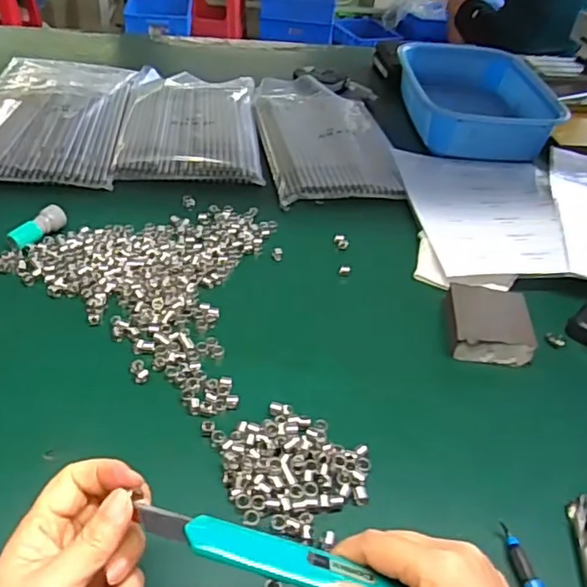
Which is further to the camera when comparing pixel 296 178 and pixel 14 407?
pixel 296 178

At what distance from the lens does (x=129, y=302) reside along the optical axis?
531mm

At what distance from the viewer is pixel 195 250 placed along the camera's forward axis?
0.604 m

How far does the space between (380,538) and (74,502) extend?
15.6 centimetres

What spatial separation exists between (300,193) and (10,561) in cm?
52.3

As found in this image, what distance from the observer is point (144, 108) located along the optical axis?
2.725ft

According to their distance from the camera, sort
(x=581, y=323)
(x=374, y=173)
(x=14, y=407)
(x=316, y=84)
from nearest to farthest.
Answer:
(x=14, y=407)
(x=581, y=323)
(x=374, y=173)
(x=316, y=84)

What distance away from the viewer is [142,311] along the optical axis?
0.524m

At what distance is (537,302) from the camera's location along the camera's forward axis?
2.026 feet

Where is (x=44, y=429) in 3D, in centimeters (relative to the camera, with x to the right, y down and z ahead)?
(-18.3, 10.0, 43.3)

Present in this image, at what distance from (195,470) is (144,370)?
97mm

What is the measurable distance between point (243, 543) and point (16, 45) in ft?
3.647

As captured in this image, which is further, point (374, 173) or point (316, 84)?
point (316, 84)

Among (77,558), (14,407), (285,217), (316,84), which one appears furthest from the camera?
(316,84)

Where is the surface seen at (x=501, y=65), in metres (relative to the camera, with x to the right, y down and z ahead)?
(0.363, -0.399, 1.025)

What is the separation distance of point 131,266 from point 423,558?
0.392 metres

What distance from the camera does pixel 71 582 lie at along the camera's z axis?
0.873 feet

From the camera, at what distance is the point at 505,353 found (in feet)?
1.724

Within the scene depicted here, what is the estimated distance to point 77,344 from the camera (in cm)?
49.8

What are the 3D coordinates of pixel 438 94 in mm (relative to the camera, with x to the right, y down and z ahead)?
(272, -372, 1095)

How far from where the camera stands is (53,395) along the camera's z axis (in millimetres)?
457

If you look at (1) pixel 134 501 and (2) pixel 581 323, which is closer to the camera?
(1) pixel 134 501

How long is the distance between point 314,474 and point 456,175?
531 millimetres
